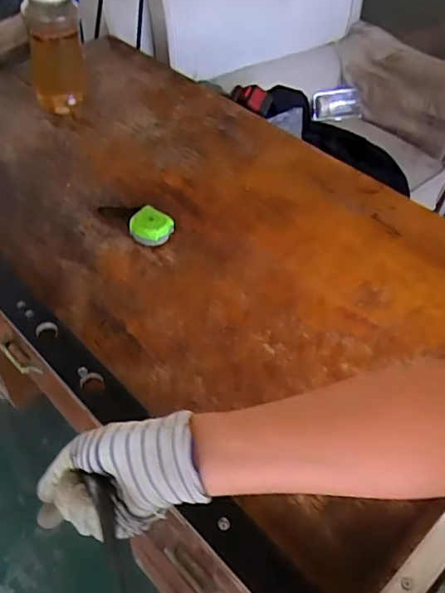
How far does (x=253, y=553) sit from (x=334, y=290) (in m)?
0.383

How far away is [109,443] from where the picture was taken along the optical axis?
12.85 inches

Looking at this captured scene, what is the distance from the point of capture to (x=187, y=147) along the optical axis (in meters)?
0.951

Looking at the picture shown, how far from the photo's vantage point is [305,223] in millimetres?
833

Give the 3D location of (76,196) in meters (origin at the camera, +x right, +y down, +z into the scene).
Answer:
(-0.236, -0.160, 0.823)

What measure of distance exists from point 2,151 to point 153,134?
271 mm

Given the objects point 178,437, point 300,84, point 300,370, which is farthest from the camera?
point 300,84

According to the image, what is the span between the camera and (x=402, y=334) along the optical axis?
67.9cm

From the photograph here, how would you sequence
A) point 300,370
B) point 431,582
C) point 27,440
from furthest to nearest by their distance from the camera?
point 27,440
point 300,370
point 431,582

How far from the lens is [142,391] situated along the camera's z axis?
1.904 ft

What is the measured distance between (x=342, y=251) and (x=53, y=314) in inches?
17.16

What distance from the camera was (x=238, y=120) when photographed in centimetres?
101.6

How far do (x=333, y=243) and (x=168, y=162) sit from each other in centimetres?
32.6

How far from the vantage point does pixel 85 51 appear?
1113mm

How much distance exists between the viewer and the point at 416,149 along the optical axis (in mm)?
1786

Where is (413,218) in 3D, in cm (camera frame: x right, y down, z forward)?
(30.6, -12.4, 85.0)

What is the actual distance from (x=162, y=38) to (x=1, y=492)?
130.3 centimetres

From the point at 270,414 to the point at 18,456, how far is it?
3.940 ft

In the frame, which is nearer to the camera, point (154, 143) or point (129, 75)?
point (154, 143)

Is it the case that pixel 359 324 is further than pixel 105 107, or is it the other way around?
pixel 105 107

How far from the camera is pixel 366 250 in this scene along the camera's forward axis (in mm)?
795

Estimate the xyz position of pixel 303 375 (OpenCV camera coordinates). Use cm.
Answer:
(9.7, 9.6, 61.6)

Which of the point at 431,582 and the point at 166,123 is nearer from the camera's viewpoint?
the point at 431,582
